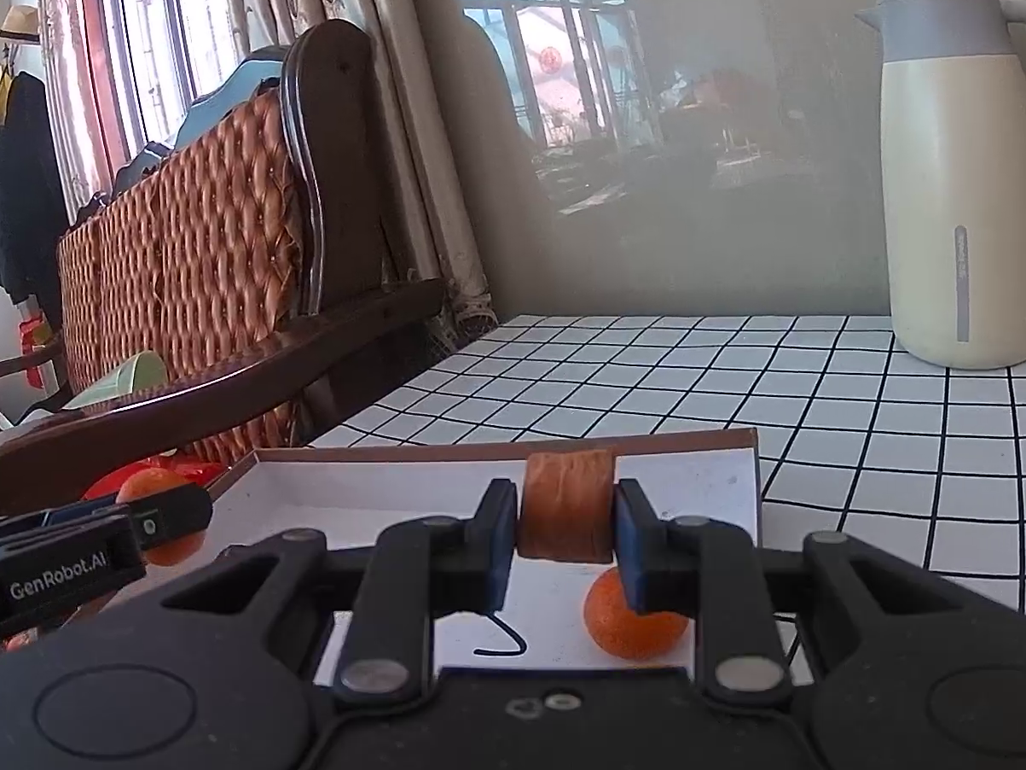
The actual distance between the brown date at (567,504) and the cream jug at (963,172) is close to 37 centimeters.
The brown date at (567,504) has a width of 2 centimeters.
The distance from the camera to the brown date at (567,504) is 12 centimeters.
